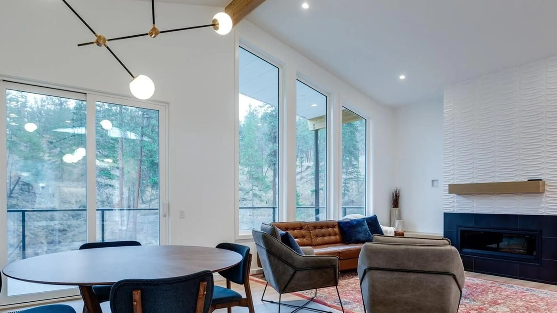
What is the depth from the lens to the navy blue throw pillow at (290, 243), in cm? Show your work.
Edges: (281, 232), (303, 254)
Real span across the line of sight ≈ 33.8 cm
Span in the image = √((303 − 281)² + (254 − 232)²) = 31 px
Focal length ≈ 330 px
Distance from the camera = focal length × real span ÷ span in the image = 330 × 33.8 ÷ 31 = 359.8 cm
